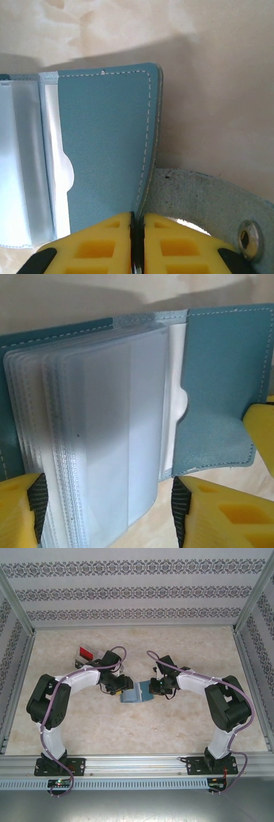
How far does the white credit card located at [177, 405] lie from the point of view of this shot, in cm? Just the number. 14.4
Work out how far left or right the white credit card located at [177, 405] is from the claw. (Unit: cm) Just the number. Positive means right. 3.7
